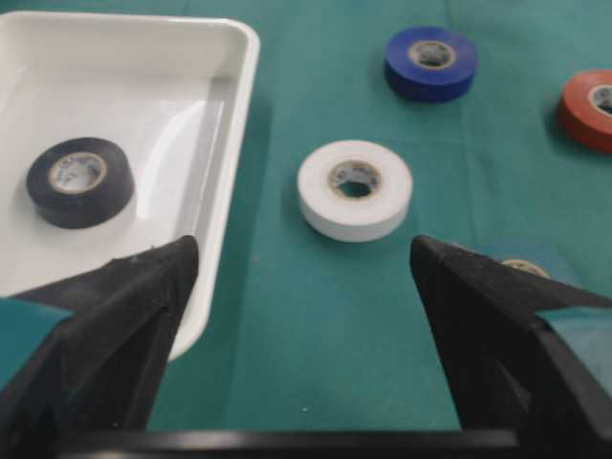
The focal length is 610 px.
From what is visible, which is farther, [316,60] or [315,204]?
[316,60]

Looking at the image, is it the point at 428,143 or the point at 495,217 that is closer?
the point at 495,217

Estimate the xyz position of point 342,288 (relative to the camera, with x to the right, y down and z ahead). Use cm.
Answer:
(2.7, 3.9, 37.8)

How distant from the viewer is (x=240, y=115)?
1.361 ft

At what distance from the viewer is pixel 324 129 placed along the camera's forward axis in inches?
18.22

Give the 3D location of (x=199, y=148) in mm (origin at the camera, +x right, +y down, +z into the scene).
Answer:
(-73, -56, 450)

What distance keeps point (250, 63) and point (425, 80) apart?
13.6cm

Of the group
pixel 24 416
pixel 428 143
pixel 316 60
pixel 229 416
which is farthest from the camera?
pixel 316 60

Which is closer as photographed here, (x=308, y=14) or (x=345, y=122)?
(x=345, y=122)

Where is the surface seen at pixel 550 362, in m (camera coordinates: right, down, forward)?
(0.037, 0.020, 0.089)

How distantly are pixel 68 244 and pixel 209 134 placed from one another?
132 millimetres

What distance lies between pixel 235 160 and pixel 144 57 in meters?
0.165

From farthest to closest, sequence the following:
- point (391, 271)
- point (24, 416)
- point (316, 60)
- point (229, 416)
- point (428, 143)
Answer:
point (316, 60)
point (428, 143)
point (391, 271)
point (229, 416)
point (24, 416)

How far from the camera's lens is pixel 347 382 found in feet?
1.117

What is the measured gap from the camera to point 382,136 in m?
0.459

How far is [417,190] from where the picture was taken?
0.426 m

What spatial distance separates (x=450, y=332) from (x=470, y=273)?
0.020 metres

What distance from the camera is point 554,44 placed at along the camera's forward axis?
1.731 feet

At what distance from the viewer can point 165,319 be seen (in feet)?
0.471

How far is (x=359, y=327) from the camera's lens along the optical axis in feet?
1.186

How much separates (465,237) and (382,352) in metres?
0.102

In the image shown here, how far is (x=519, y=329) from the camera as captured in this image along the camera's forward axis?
9.9 cm

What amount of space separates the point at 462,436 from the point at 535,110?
0.443 meters
